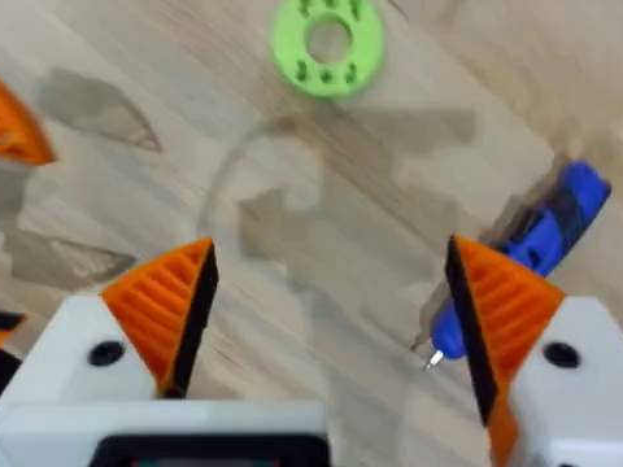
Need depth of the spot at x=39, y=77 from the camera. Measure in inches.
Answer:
15.2
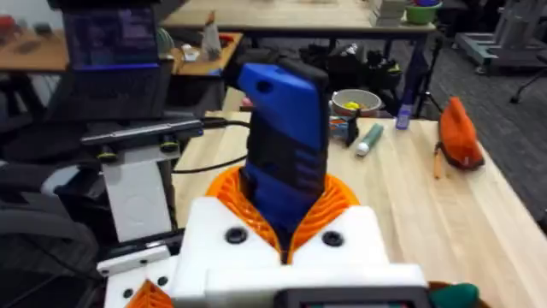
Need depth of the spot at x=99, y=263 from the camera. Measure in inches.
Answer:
13.5
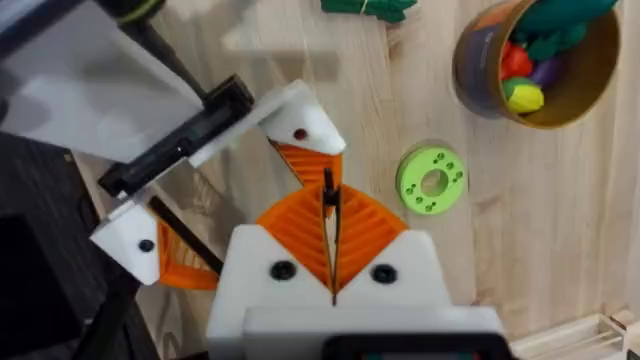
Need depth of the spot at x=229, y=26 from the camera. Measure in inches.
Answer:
15.0
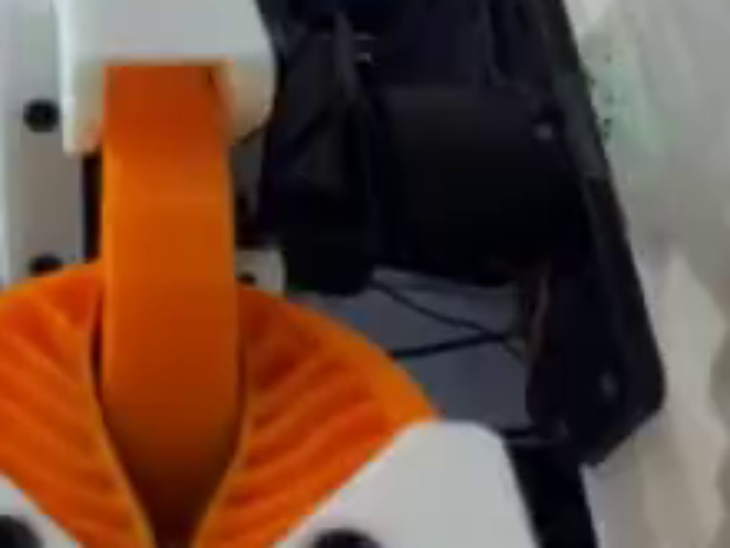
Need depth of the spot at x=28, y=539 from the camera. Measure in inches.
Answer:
4.7
